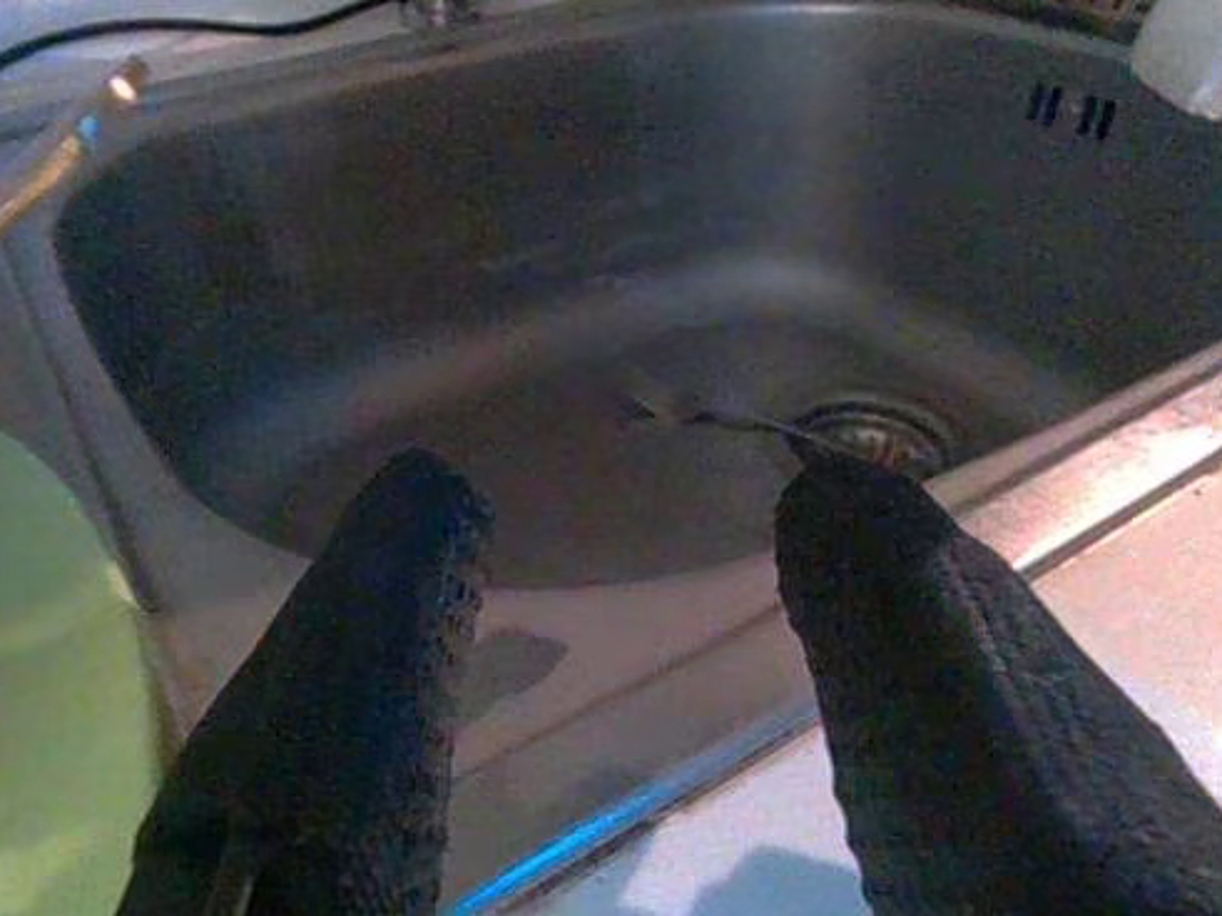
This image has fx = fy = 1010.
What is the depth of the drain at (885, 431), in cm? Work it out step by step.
Physical span ≈ 7.5 cm
Edges: (819, 406), (952, 457)
Span in the image = √((952 − 819)² + (457 − 406)²) = 142 px
Depth = focal length × physical span / span in the image = 1010 × 7.5 / 142 = 53.3 cm
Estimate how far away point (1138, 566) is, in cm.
18.8
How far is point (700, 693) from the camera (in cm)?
16.6
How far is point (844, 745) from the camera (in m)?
0.09
